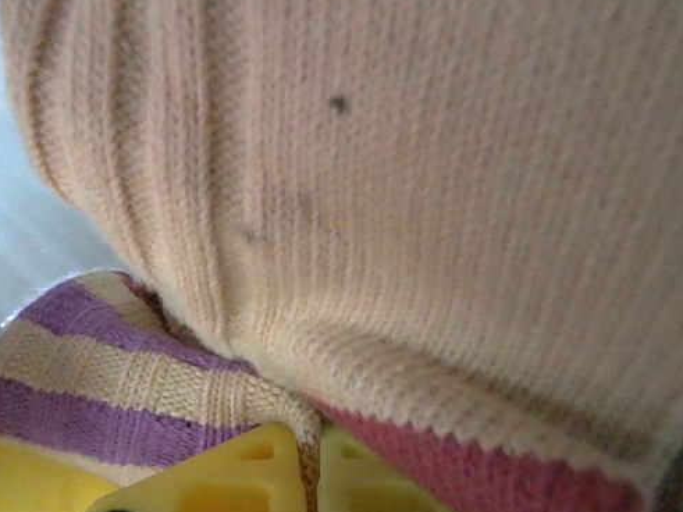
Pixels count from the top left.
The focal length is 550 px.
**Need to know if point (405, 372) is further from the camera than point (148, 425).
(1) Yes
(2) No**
(2)

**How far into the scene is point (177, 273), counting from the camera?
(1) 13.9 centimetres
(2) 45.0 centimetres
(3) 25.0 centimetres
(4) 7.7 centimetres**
(4)

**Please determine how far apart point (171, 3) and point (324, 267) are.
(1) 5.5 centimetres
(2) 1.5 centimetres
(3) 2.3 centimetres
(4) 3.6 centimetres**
(4)

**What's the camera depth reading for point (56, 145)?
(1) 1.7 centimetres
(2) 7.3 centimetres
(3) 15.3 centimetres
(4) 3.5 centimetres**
(2)

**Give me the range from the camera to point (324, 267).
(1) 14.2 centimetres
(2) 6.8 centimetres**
(2)

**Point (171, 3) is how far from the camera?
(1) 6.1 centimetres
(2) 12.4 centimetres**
(1)

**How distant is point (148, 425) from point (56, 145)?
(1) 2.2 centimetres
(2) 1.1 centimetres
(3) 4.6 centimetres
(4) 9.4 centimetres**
(3)

